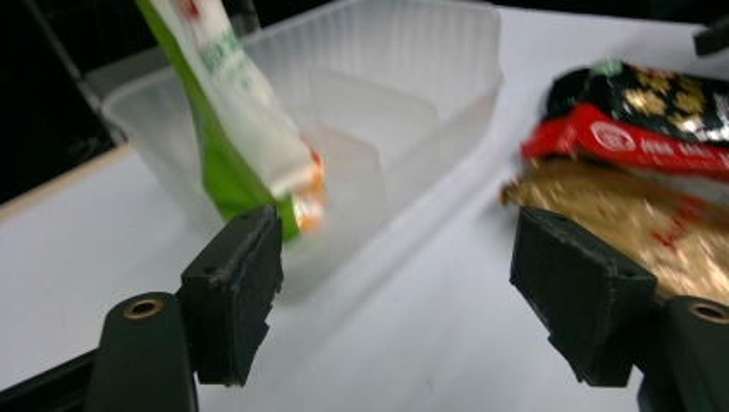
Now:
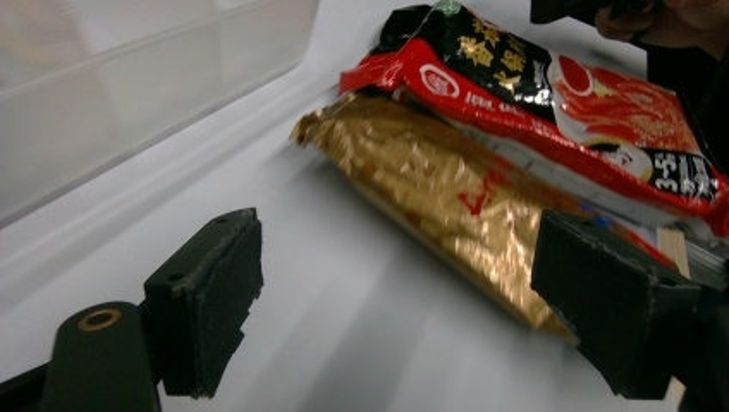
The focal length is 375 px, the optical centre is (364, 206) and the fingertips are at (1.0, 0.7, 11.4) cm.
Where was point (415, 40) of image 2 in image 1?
[582, 105]
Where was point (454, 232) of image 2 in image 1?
[651, 262]
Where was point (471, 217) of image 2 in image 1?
[665, 248]
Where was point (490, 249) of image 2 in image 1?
[689, 274]
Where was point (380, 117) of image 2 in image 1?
[565, 176]
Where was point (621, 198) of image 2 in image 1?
out of view
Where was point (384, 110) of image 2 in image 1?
[566, 170]
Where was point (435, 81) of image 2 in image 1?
[609, 138]
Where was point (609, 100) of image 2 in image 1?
out of view
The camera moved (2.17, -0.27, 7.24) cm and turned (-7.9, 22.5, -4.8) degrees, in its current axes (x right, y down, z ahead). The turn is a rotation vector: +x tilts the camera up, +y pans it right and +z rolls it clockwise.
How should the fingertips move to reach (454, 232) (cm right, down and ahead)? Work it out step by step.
In image 1: (651, 262)
Lens distortion: small, but the point shifts too little to triangulate reliably
Depth ≈ 14.9 cm
Right of the camera = (x - centre x) * depth / focal length = (454 - 364) * 14.9 / 375 = 3.6 cm
Down from the camera = (y - centre y) * depth / focal length = (232 - 206) * 14.9 / 375 = 1.0 cm
Offset = (right, down, depth) - fingertips = (3.6, 1.0, 14.9) - (1.0, 0.7, 11.4) = (2.6, 0.3, 3.5) cm
If I closed now, would that point be between the fingertips? no
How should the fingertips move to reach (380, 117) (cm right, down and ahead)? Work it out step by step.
In image 1: (565, 176)
Lens distortion: small
Corrected for the turn = (565, 176) rotated by (7.9, -22.5, 4.8) degrees = (407, 139)
Disparity in x = 407 - 380 = 27 px
Pixels from centre = 407 - 364 = 43 px
Depth = (focal length * move right - pixels from centre * move ahead) / disparity = (375 * 2.17 - 43 * 7.24) / 27 = (813.75 - 311.32) / 27 = 502.43 / 27 = 18.6 cm
Right of the camera = (x - centre x) * depth / focal length = (380 - 364) * 18.6 / 375 = 0.8 cm
Down from the camera = (y - centre y) * depth / focal length = (117 - 206) * 18.6 / 375 = -4.4 cm
Offset = (right, down, depth) - fingertips = (0.8, -4.4, 18.6) - (1.0, 0.7, 11.4) = (-0.2, -5.1, 7.2) cm
If I closed now, would that point be between the fingertips? no
